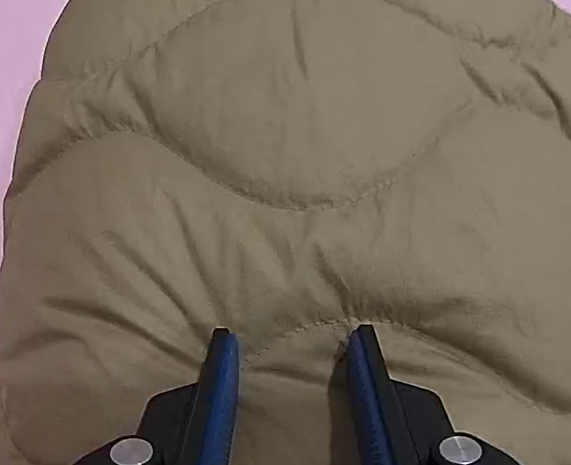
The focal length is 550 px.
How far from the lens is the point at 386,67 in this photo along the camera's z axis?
0.505 ft

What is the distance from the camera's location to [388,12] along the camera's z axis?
0.540ft

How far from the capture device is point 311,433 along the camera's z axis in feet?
0.36

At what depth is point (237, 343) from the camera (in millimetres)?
122

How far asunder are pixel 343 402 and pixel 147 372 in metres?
0.04

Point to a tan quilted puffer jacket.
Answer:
[332, 184]

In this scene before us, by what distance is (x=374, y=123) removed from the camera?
145mm

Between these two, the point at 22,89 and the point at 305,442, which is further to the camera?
the point at 22,89

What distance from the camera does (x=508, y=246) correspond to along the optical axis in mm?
131

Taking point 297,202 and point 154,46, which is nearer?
point 297,202

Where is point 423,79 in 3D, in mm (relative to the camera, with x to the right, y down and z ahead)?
(41, -45, 154)

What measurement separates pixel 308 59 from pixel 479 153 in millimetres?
55

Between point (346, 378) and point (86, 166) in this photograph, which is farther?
point (86, 166)

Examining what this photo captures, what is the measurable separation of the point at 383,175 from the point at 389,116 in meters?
0.02

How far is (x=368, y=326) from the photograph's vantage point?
0.12 m

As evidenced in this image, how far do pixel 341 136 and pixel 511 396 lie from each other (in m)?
0.08

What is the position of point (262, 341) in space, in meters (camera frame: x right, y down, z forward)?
(-0.005, 0.025, 0.122)

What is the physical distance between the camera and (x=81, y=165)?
147 mm
